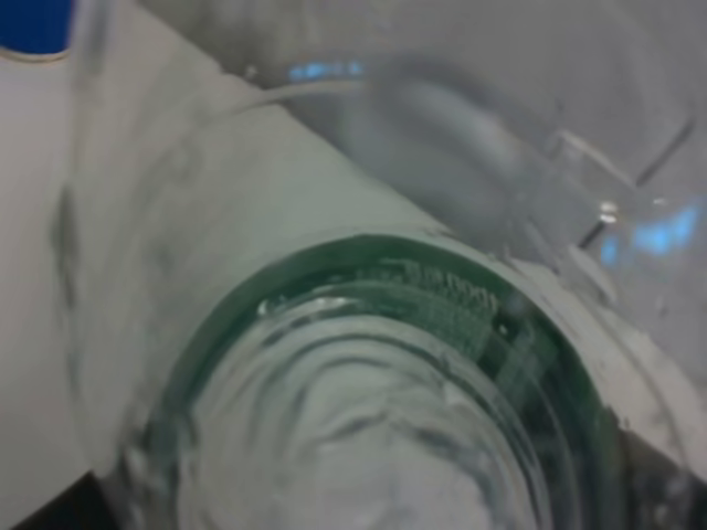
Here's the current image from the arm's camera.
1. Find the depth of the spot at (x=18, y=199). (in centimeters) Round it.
Close to 34 cm.
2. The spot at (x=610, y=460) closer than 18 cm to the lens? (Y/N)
Y
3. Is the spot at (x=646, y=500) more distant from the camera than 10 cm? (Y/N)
N
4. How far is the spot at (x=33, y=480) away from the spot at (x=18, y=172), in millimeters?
They're about 161 mm apart.
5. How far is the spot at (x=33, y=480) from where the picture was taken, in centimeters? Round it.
26 cm or so.
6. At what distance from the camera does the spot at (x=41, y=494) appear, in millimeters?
Roughly 262 mm.
